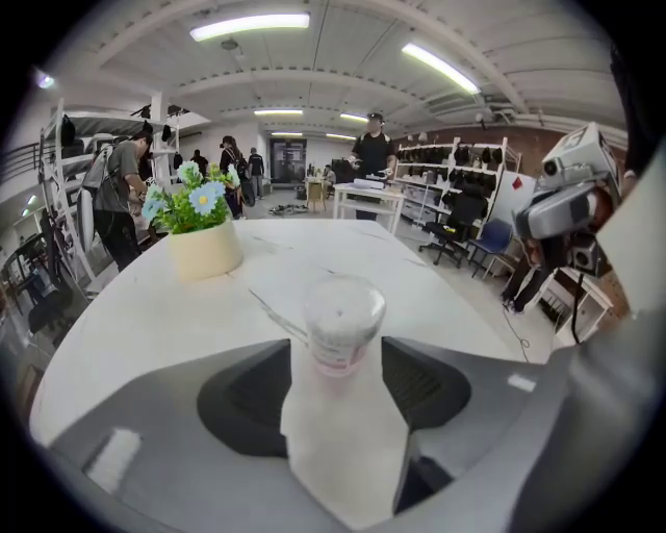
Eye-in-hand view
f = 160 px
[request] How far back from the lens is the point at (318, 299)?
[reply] 0.103 meters
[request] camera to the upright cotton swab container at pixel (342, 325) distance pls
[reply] 0.090 meters
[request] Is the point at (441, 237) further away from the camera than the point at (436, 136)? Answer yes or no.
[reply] No
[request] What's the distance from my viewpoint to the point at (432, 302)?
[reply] 0.207 meters
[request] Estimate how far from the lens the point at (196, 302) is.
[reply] 0.165 meters
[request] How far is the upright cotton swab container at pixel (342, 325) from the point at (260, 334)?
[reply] 0.106 meters
